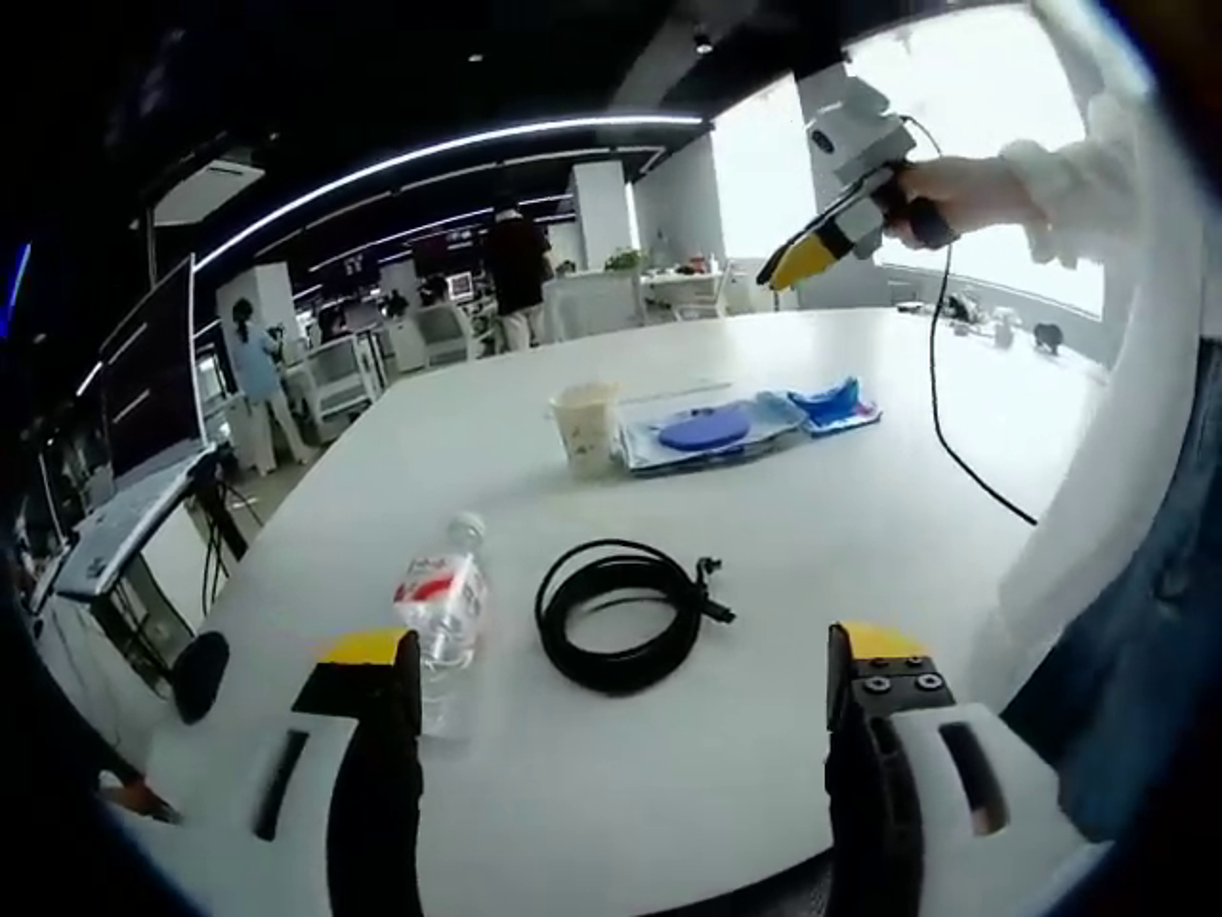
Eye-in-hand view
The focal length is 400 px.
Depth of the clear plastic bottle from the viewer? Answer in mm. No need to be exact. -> 212 millimetres
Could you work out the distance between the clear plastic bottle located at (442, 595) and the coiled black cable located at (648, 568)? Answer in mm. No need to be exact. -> 140 millimetres
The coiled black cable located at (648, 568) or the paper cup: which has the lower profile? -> the coiled black cable
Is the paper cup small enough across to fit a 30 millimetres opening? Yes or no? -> no
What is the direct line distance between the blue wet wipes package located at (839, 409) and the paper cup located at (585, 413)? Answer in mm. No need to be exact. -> 332 millimetres
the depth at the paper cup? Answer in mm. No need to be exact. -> 377 millimetres
